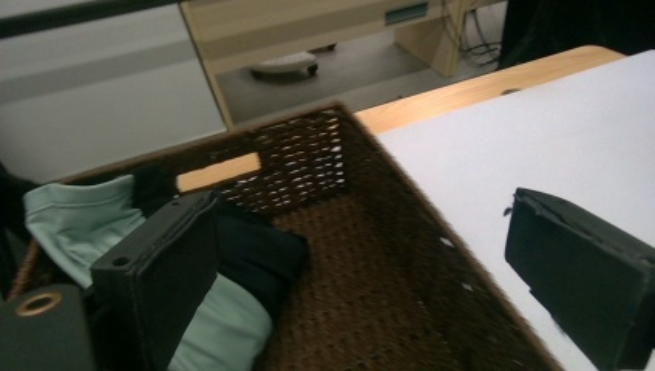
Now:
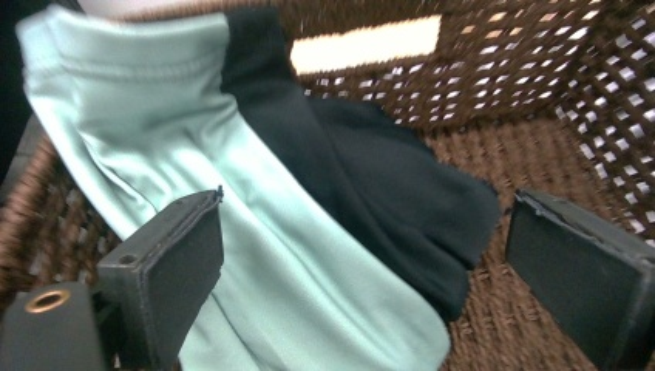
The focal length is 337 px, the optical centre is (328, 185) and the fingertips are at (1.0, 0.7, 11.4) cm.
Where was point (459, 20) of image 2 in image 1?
[265, 152]
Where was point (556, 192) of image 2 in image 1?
[351, 234]
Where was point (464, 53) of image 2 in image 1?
[277, 167]
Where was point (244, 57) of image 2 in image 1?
[144, 189]
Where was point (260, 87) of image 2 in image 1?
[156, 202]
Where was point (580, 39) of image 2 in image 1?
[339, 151]
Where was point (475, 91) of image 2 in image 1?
[295, 185]
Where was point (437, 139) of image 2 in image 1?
[282, 217]
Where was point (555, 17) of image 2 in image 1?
[317, 143]
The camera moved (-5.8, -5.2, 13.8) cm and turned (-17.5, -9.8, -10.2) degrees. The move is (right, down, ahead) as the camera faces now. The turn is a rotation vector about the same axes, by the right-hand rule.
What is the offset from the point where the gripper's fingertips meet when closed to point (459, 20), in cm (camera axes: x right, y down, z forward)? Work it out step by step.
Same point in image 1: (265, 152)
Lens distortion: small
With the camera's turn undone = (265, 152) rotated by (17.5, 9.8, 10.2) degrees = (338, 37)
Parallax in x = 338 − 459 = -121 px
Pixels from centre = 338 − 328 = 10 px
Depth = (focal length × move right − pixels from centre × move ahead) ÷ parallax = (337 × (-5.8) − 10 × 13.8) ÷ (-121) = (-1954.6 − 138) ÷ (-121) = -2092.6 ÷ (-121) = 17.3 cm
Right of the camera = (x − centre x) × depth ÷ focal length = (459 − 328) × 17.3 ÷ 337 = 6.7 cm
Down from the camera = (y − centre y) × depth ÷ focal length = (20 − 185) × 17.3 ÷ 337 = -8.5 cm
Offset = (right, down, depth) − fingertips = (6.7, -8.5, 17.3) − (1.0, 0.7, 11.4) = (5.7, -9.2, 5.9) cm
Between the fingers? no
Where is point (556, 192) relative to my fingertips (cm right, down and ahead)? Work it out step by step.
Same point in image 1: (351, 234)
Lens distortion: small
With the camera's turn undone = (351, 234) rotated by (17.5, 9.8, 10.2) degrees = (410, 139)
Parallax in x = 410 − 556 = -146 px
Pixels from centre = 410 − 328 = 82 px
Depth = (focal length × move right − pixels from centre × move ahead) ÷ parallax = (337 × (-5.8) − 82 × 13.8) ÷ (-146) = (-1954.6 − 1131.6) ÷ (-146) = -3086.2 ÷ (-146) = 21.1 cm
Right of the camera ≈ 14.5 cm
Down from the camera ≈ 0.4 cm
Offset = (right, down, depth) − fingertips = (14.5, 0.4, 21.1) − (1.0, 0.7, 11.4) = (13.5, -0.3, 9.7) cm
Between the fingers? no
